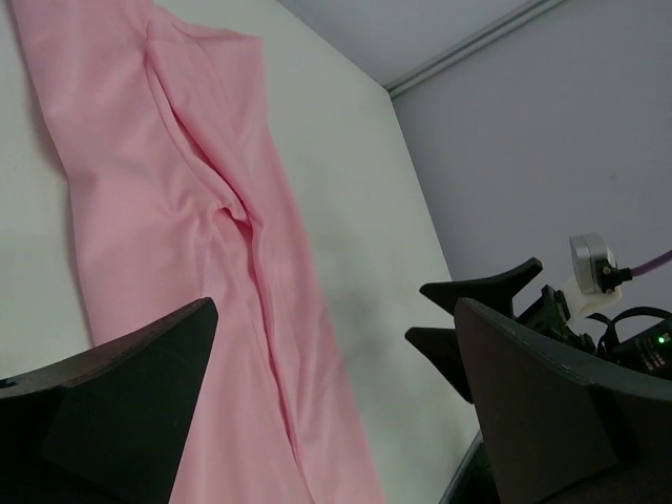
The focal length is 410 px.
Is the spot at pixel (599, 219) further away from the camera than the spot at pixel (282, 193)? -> Yes
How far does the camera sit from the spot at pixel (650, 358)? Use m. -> 0.320m
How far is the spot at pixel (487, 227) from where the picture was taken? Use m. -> 0.885m
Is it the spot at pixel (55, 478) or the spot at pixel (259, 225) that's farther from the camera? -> The spot at pixel (259, 225)
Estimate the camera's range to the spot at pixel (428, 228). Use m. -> 0.809m
